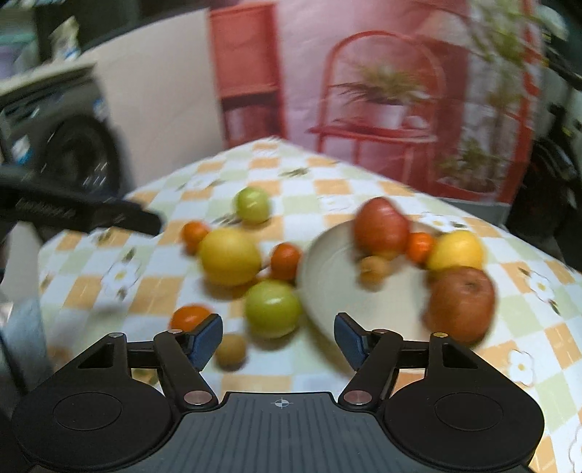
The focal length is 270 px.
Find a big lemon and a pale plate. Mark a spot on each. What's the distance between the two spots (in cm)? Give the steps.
Big lemon: at (228, 256), depth ≈ 23.8 cm
Pale plate: at (327, 276), depth ≈ 26.2 cm
Difference across the image ≈ 9.4 cm
Depth difference = 26.2 − 23.8 = 2.4 cm
Total distance = √(difference across the image² + depth difference²) = √(9.4² + 2.4²) = 9.7 cm
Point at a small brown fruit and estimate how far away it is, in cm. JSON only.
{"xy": [230, 349], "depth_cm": 19.4}
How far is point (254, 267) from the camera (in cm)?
24.7
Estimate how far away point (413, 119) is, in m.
0.740
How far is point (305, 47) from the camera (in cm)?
62.1
